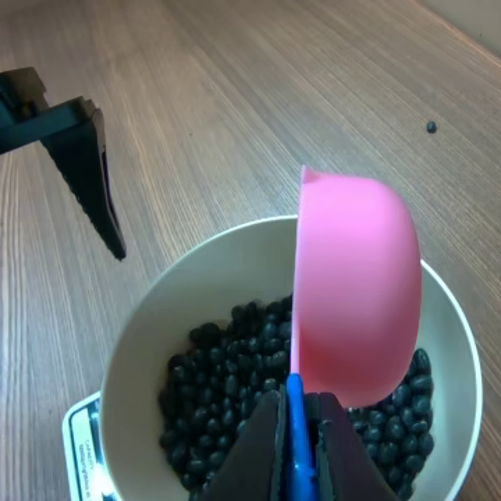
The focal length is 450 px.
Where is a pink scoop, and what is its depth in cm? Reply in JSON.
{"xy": [356, 272], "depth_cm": 12.2}
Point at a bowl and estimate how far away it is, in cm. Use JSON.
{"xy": [237, 270], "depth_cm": 26.1}
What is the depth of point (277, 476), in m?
0.065
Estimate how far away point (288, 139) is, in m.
0.432
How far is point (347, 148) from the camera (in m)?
0.413
